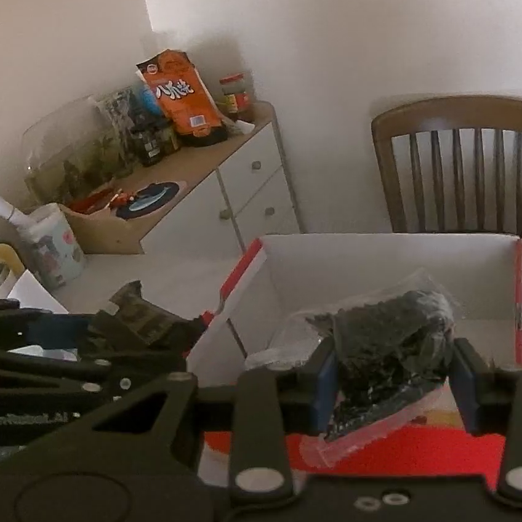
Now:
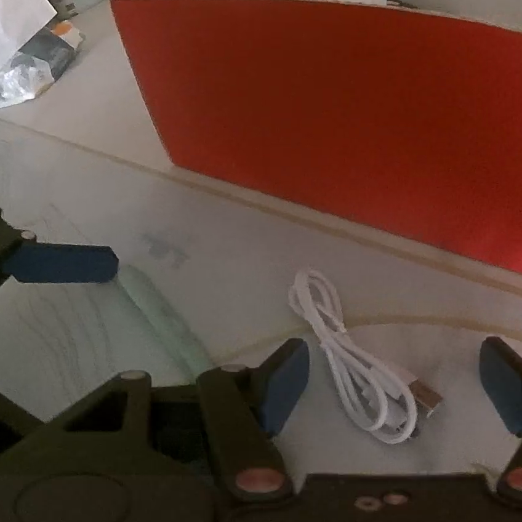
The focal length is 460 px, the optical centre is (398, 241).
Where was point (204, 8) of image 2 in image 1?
hidden
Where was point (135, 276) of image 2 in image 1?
out of view
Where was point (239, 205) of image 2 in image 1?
hidden
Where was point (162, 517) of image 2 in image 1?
on the gripper
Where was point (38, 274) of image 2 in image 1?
out of view
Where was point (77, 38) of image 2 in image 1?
hidden
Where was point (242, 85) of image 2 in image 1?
hidden
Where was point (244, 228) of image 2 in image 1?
hidden
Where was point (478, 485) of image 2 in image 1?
on the gripper
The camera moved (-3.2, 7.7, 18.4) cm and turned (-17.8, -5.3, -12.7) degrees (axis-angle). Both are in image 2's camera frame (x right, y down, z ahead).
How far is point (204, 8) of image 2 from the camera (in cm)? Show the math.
Same point in image 1: hidden, so can't triangulate
Estimated depth ≈ 13.8 cm
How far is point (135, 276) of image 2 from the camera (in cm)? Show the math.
Same point in image 1: out of view, so can't triangulate
Estimated depth ≈ 18.9 cm
